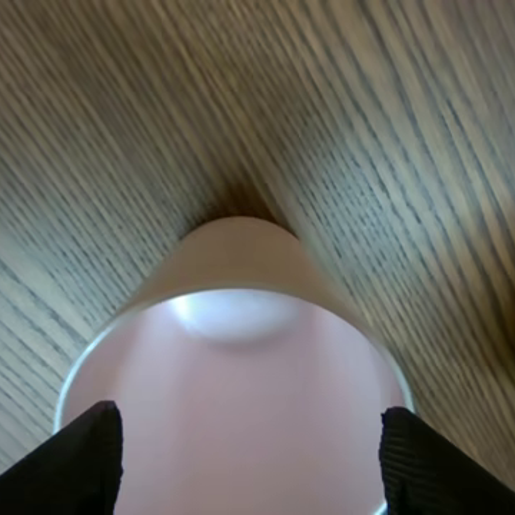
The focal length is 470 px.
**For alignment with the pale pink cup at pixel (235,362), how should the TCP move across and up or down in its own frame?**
Left 7 millimetres, then down 39 millimetres.

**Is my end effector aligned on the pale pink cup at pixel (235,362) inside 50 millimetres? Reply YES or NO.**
YES.

